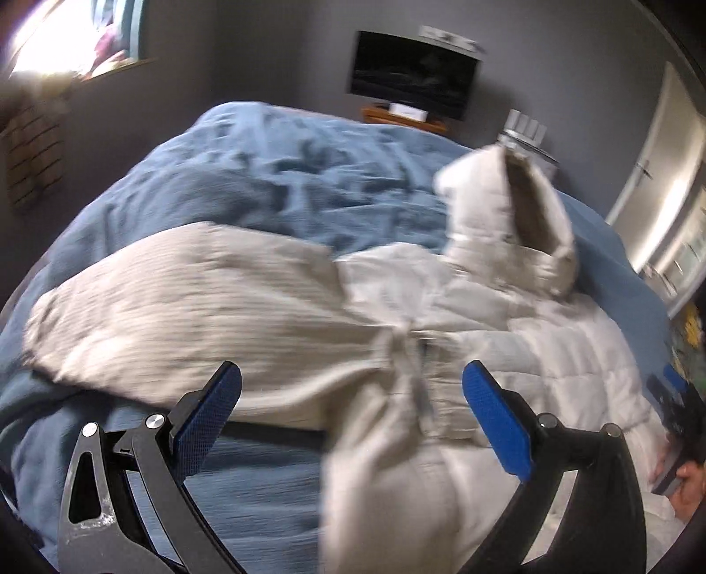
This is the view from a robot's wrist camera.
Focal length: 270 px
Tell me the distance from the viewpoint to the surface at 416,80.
Looks like 117.2 centimeters.
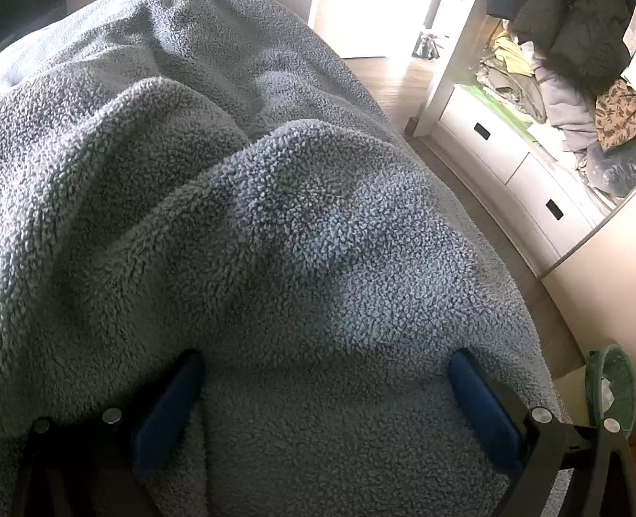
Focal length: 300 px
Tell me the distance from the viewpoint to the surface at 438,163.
Looks like 114.5 centimeters.
